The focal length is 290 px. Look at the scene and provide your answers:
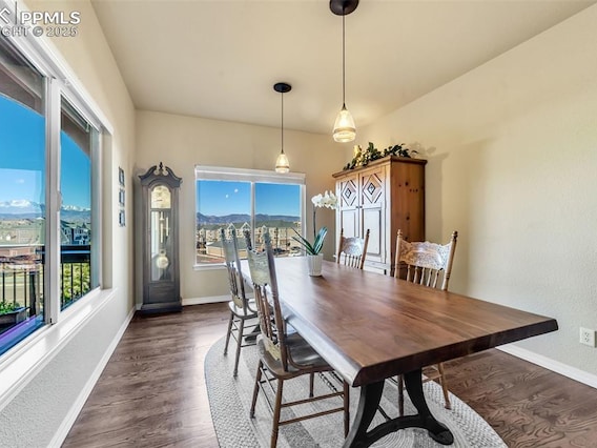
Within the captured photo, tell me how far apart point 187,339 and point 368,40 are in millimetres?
3202

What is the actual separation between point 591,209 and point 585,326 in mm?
861

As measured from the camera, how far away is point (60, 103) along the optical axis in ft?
5.64

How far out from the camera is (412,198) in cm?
347

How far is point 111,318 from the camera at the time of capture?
2543 millimetres

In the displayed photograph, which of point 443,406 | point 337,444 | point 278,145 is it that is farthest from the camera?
point 278,145

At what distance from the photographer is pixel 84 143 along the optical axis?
2.23 m

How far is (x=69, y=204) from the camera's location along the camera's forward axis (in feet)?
6.21

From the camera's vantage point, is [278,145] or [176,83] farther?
[278,145]

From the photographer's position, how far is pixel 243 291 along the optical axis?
7.06 ft

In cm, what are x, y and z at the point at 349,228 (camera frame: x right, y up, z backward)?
(69, -6, -406)

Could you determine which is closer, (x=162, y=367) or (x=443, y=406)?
(x=443, y=406)

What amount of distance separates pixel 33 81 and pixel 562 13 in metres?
3.54

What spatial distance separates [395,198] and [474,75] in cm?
141

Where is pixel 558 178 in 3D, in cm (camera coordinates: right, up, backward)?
(204, 36, -239)

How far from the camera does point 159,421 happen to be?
1.68 m

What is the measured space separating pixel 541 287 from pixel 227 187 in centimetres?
377

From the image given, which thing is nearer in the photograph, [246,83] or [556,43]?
[556,43]

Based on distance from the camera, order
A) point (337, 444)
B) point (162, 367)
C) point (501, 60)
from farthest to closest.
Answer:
point (501, 60) → point (162, 367) → point (337, 444)

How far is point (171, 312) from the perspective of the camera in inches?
145

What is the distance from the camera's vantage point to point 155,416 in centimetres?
172

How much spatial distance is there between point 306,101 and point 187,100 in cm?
148

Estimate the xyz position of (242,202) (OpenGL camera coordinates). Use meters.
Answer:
(-0.88, 0.34, -4.47)
